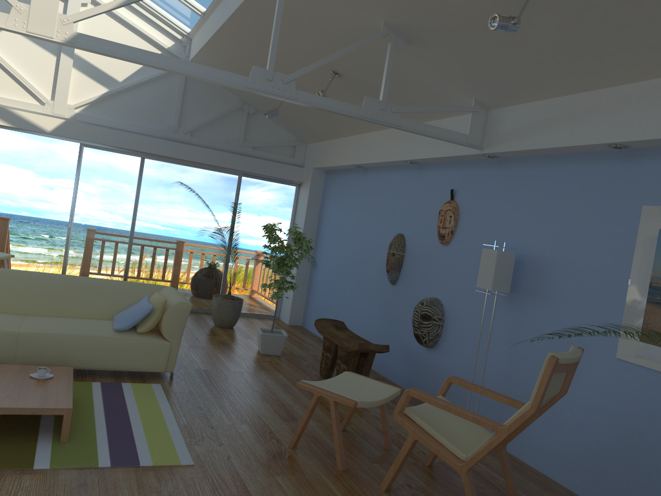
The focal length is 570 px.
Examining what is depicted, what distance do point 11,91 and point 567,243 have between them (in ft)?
20.6

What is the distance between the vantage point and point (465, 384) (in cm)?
357

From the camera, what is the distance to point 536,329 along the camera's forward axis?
4101 mm

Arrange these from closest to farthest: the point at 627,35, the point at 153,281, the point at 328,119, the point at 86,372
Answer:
the point at 627,35, the point at 86,372, the point at 328,119, the point at 153,281

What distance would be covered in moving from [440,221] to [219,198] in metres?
3.57

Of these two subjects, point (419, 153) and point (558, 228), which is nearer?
point (558, 228)

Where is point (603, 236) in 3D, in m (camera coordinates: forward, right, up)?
(3.70, 1.76, 0.08)

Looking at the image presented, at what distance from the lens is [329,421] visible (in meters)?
4.25

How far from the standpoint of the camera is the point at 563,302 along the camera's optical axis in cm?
392

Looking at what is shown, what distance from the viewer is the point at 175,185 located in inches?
296

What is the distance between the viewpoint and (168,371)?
4633mm

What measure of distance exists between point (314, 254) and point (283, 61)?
294 centimetres

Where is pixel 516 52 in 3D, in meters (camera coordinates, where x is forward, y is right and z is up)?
(3.70, 1.20, 1.26)

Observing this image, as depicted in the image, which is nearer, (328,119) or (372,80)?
(372,80)

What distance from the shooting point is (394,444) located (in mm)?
3990

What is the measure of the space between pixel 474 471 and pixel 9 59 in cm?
661

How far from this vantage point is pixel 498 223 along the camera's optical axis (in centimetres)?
462

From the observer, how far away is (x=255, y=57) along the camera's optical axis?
6.08 m

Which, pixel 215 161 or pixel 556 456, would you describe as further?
pixel 215 161

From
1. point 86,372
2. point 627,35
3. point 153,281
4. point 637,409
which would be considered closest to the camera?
point 627,35

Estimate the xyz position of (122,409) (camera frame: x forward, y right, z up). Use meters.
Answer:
(3.81, -1.38, -1.07)

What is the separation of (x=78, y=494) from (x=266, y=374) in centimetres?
263

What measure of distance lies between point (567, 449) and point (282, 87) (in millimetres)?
3050
